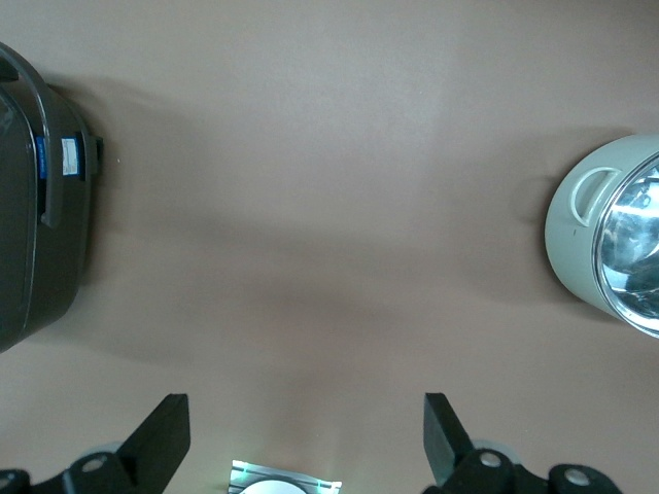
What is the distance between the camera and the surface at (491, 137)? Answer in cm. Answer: Somewhere near 56.0cm.
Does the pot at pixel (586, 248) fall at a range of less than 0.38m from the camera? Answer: no
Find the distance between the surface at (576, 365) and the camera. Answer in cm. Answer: I'd say 63.7cm.
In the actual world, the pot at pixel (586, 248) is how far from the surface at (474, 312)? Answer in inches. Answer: roughly 7.6in
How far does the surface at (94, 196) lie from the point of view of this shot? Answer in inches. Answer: The camera is 23.2in from the surface at (94, 196).
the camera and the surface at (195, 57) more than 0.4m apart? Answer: yes
